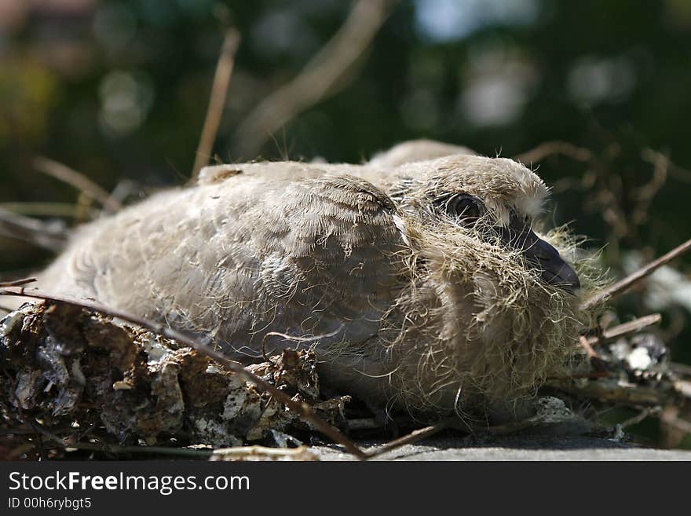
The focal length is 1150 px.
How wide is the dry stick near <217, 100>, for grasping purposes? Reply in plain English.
I'd put it at 0.5 cm.
